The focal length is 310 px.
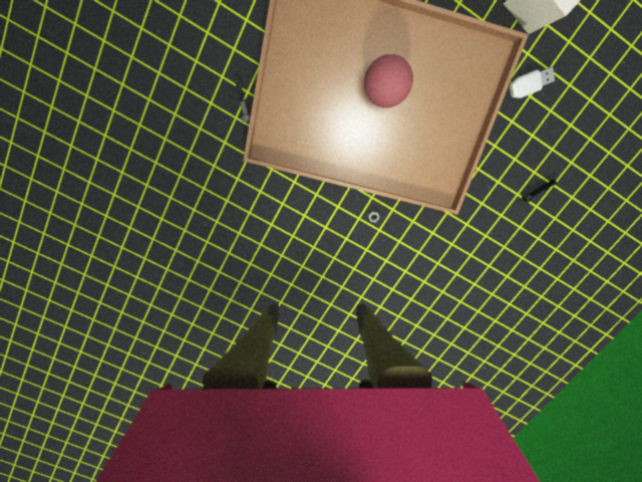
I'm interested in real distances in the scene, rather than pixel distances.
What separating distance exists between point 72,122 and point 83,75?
0.043m

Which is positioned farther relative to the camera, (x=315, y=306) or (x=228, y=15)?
(x=315, y=306)

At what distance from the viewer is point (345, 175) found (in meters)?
0.304

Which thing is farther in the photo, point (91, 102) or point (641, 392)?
point (641, 392)

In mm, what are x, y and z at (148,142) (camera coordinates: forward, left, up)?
(296, 162, 93)

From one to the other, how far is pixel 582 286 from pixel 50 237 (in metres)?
0.570

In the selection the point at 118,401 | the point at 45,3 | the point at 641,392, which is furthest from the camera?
the point at 641,392

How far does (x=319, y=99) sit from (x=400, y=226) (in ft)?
0.476

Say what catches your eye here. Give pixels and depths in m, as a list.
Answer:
- ball (388, 80): 0.243 m
- tray (363, 138): 0.293 m
- USB stick (531, 82): 0.275 m
- bolt (242, 102): 0.280 m
- nut (375, 219): 0.318 m

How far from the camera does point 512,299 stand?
1.152 ft

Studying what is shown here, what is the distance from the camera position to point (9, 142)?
0.296 metres

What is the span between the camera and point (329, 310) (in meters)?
0.354

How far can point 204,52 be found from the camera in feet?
0.897

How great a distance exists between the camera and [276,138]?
0.961ft

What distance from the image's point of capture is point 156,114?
28.9cm

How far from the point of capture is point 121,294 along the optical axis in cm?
34.6

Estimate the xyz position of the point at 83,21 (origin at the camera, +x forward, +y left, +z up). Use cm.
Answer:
(26.6, 20.0, 18.5)

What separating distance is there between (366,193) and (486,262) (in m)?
0.151
